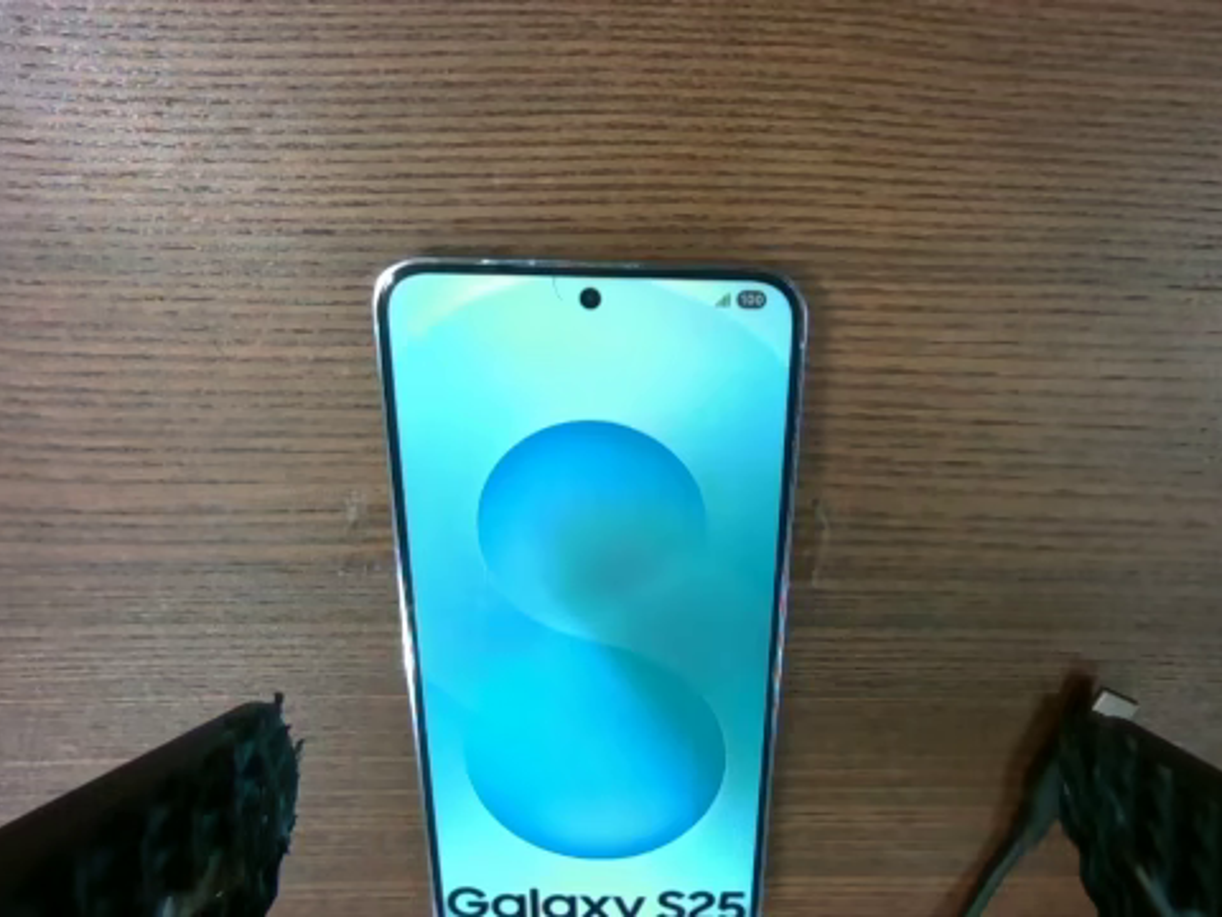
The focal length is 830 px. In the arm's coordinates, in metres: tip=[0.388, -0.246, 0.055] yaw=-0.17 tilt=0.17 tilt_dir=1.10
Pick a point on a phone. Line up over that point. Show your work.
Phone: pixel (594, 380)
Going straight down, the gripper lands at: (673, 554)
Offset right in the image ≈ -0.013 m
Offset up in the image ≈ 0.032 m
Image right, in the arm's axes = (cos(yaw), sin(yaw)) = (cos(-0.17), sin(-0.17)) = (0.986, -0.169)
Image up, in the arm's axes = (-sin(yaw), cos(yaw)) = (0.169, 0.986)
Move = offset right × image right + offset up × image up = -0.013 × (0.986, -0.169) + 0.032 × (0.169, 0.986) = (-0.007, 0.034) m
Goal = tip + move = (0.388, -0.246) + (-0.007, 0.034) = (0.381, -0.212) m
Length of the move = √((-0.007)² + 0.034²) = 0.035 m
Already lined up (within 0.02 m)? 0.035 ≥ 0.02, so no
